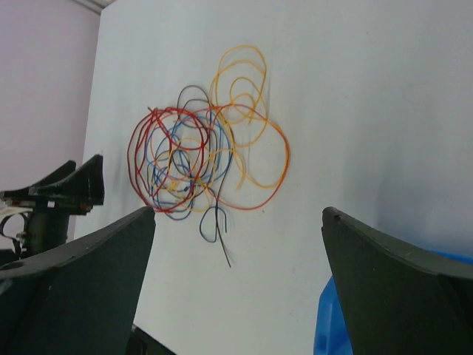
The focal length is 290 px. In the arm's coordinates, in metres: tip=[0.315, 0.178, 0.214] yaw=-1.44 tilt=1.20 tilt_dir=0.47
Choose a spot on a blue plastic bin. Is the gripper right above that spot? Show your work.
Blue plastic bin: at (332, 340)
Going straight down, the gripper lands at: (362, 222)
Error right in the image ≈ 0.008 m (measured in the arm's xy plane; from this camera angle, the point appears left of the landing spot)
Error up in the image ≈ -0.084 m
Image right, in the arm's axes = (cos(yaw), sin(yaw)) = (cos(-1.44), sin(-1.44)) = (0.130, -0.991)
Image up, in the arm's axes = (-sin(yaw), cos(yaw)) = (0.991, 0.130)
Move = error right × image right + error up × image up = 0.008 × (0.130, -0.991) + (-0.084) × (0.991, 0.130) = (-0.082, -0.019) m
Goal = tip + move = (0.315, 0.178) + (-0.082, -0.019) = (0.233, 0.159) m
Distance to move = √((-0.082)² + (-0.019)²) = 0.084 m
Lined up (within 0.02 m)? 0.084 ≥ 0.02, so no
